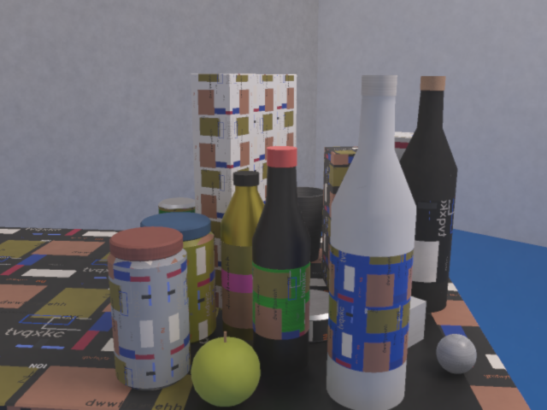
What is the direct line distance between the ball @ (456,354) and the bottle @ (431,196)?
Roughly 20.4 cm in a straight line.
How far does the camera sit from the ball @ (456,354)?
Close to 54.1 cm.
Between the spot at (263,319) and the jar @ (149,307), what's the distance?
Roughly 11.6 cm in a straight line.
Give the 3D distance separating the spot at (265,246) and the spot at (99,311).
30.0 cm
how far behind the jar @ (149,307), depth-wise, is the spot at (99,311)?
The gap is 20.4 cm.
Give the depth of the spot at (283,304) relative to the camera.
53.8 cm or so.
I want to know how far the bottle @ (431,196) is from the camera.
66.6 cm, roughly.
